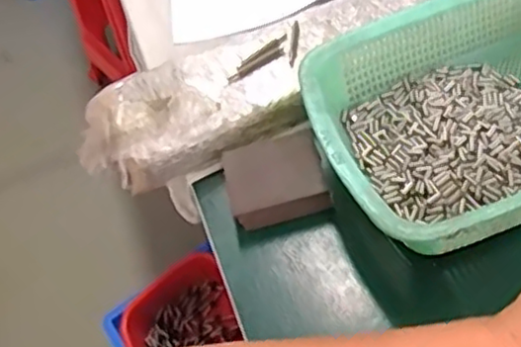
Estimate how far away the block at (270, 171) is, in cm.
53.7
